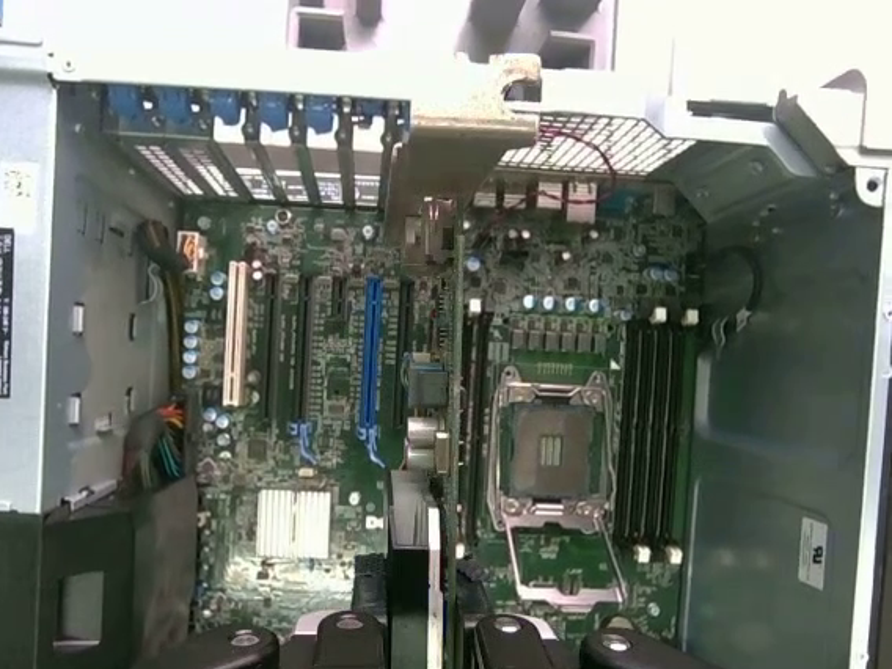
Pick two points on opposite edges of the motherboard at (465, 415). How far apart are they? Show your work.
Physical span ≈ 30.4 cm
Endpoints: (204, 419), (690, 412)
Span in pixels = √((690 - 204)² + (419 - 412)²) = 486 px
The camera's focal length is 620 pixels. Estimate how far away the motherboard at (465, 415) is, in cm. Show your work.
Distance = focal length × physical span / span in pixels = 620 × 30.4 / 486 = 38.8 cm
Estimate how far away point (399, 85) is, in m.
0.230
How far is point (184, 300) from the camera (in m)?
0.376
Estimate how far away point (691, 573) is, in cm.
38.6
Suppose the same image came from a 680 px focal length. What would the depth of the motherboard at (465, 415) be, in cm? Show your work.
Distance = focal length × physical span / span in pixels = 680 × 30.4 / 486 = 42.5 cm
